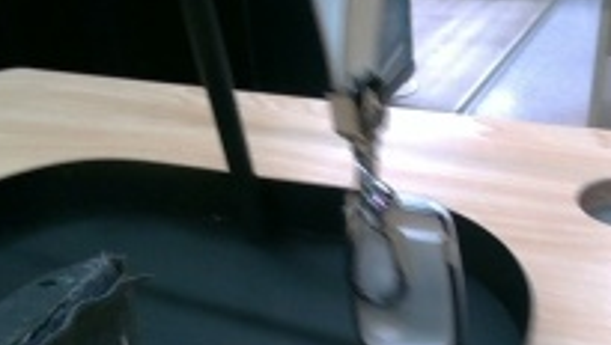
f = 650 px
<question>Tell me how far into the scene the clip @ (x=409, y=278) sits, measured from the camera. Report lengths in centimetres.</question>
<answer>Roughly 21.7 centimetres</answer>
<question>Tell me how far into the scene pixel (x=13, y=7) sits, measured from the camera. Report lengths in centimetres.</question>
<answer>Roughly 129.2 centimetres</answer>
<question>Tell me how far into the scene pixel (x=397, y=176) sits, measured from the camera. Report lengths in centimetres.</question>
<answer>Roughly 37.1 centimetres</answer>
